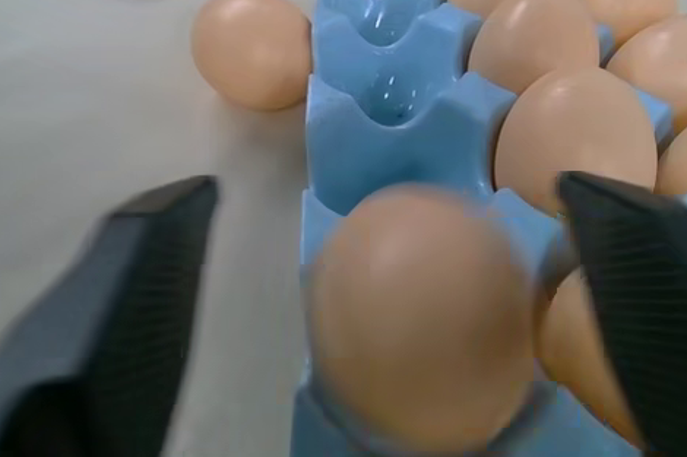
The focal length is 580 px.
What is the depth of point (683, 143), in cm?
16.2
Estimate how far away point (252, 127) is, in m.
0.20
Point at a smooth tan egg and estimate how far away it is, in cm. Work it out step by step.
Pixel: (420, 297)
Edges: (414, 185), (425, 454)
Apparent size = √((425 - 414)² + (454 - 185)²) = 269 px
Real size ≈ 4.5 cm
Depth = focal length × real size / apparent size = 580 × 4.5 / 269 = 9.7 cm
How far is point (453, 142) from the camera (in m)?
0.16
